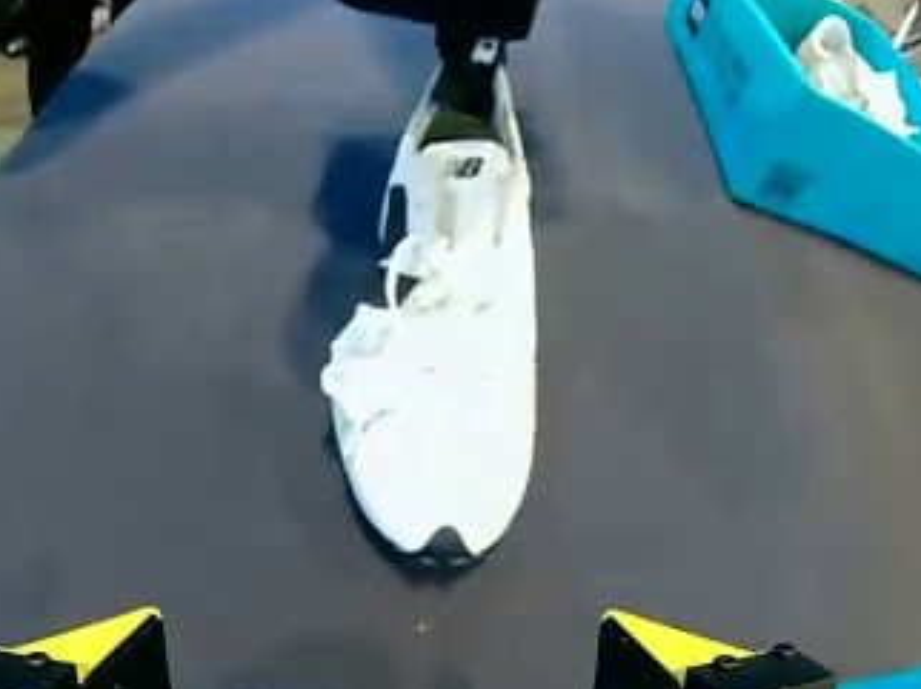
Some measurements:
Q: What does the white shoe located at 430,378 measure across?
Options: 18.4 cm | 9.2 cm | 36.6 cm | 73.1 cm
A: 9.2 cm
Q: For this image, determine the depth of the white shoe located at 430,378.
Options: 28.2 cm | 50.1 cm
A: 28.2 cm
